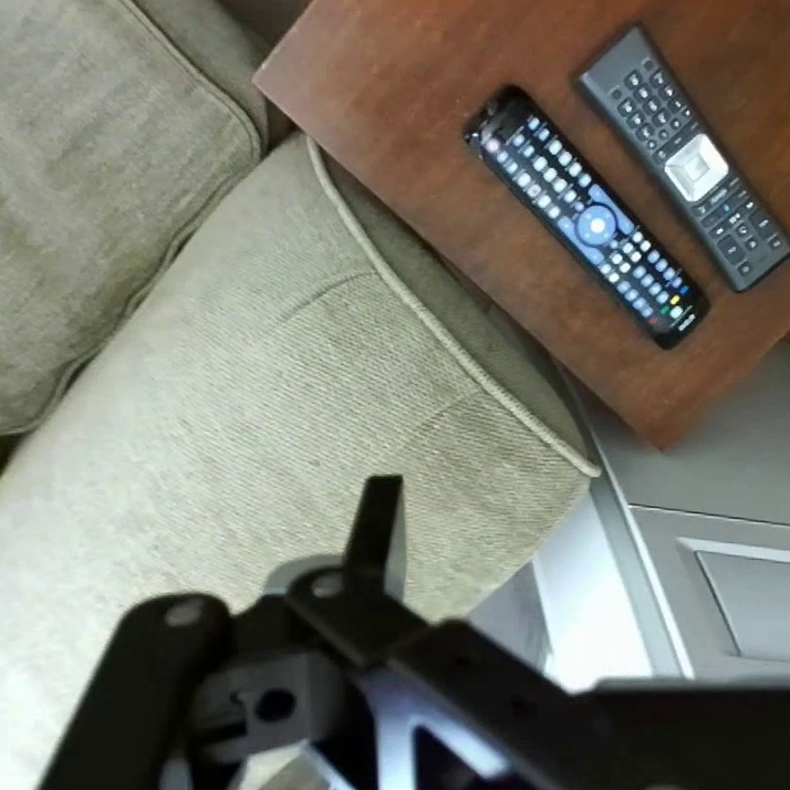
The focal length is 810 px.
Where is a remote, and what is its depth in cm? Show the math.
Pixel: (632, 89)
Edge pixels: (605, 51), (765, 274)
Apparent span = sqrt((765 - 605)**2 + (274 - 51)**2) = 274 px
True span ~ 19.1 cm
Distance from the camera = focal length * true span / apparent span = 810 * 19.1 / 274 = 56.5 cm
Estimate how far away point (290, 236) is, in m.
0.539
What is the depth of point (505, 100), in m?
0.526
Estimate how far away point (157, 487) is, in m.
0.488
